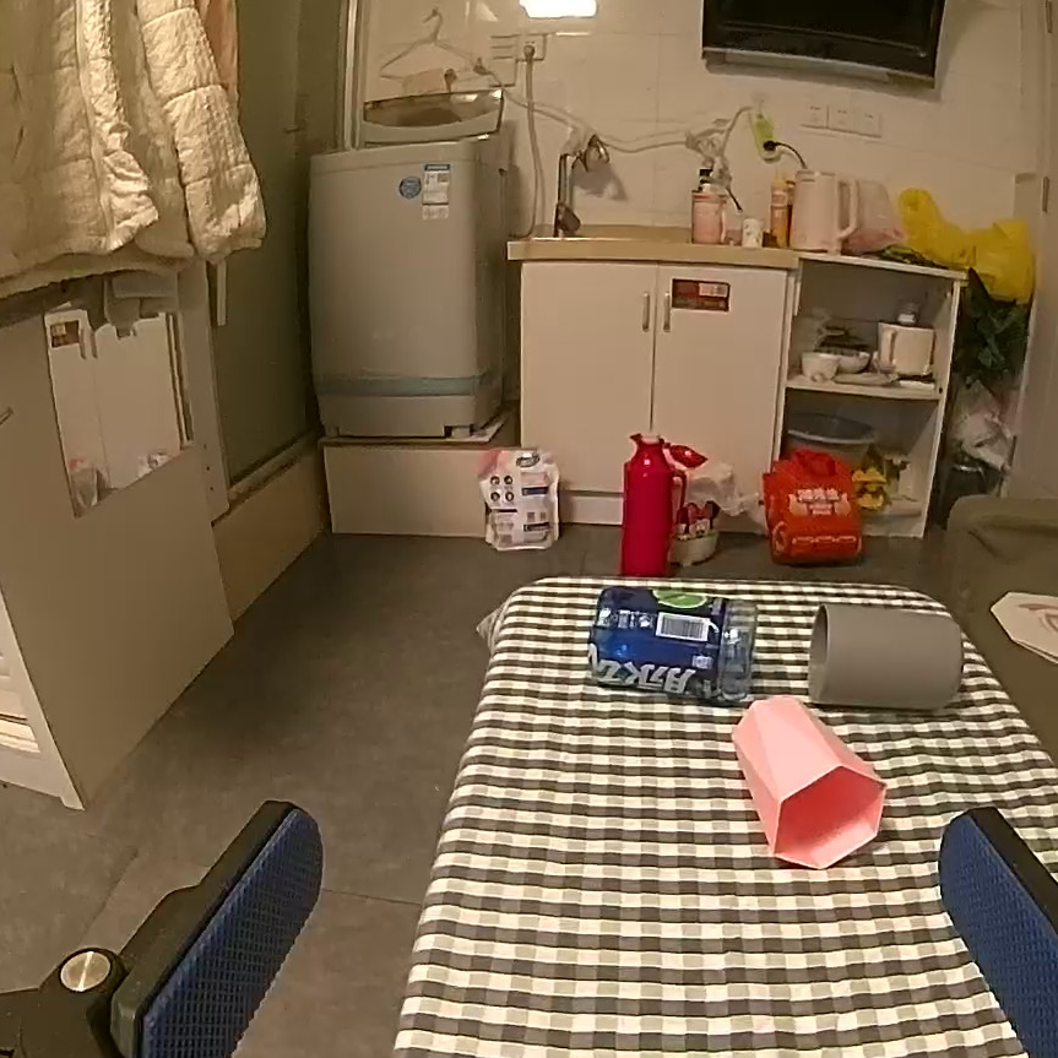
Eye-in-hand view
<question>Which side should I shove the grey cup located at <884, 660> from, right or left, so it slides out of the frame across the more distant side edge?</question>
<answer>Right.</answer>
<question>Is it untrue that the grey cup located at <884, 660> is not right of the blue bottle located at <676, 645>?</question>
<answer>Yes.</answer>
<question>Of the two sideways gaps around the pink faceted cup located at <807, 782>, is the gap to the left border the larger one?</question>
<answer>Yes.</answer>
